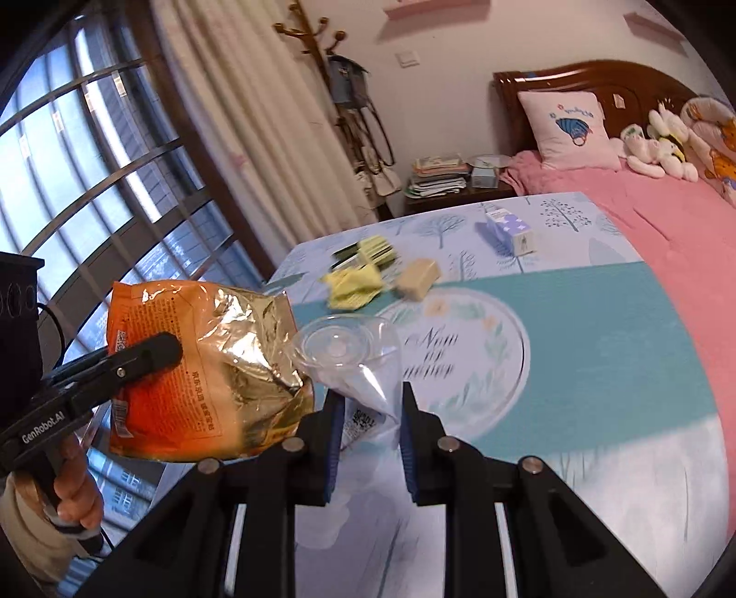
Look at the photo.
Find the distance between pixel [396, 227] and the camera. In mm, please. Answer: 520 mm
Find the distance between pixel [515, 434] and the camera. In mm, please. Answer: 185 mm
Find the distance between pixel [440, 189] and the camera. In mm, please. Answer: 1006 mm
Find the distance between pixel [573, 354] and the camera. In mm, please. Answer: 207 mm
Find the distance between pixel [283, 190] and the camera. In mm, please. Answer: 681 mm
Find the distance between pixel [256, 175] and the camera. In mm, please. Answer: 640 mm
